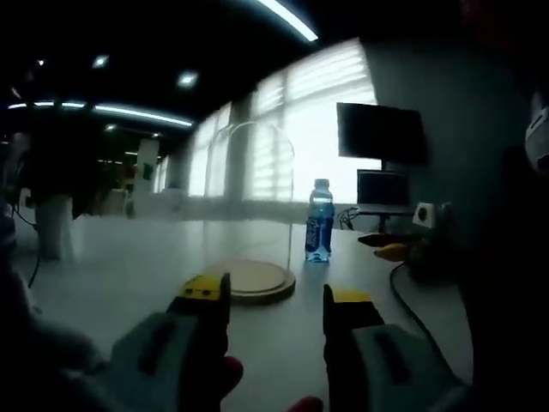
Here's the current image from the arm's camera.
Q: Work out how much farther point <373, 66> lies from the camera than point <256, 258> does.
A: 94.4 cm
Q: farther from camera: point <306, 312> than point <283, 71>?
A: nope
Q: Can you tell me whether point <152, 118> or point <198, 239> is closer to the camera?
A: point <198, 239>
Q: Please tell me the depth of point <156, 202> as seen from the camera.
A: 118.5 cm
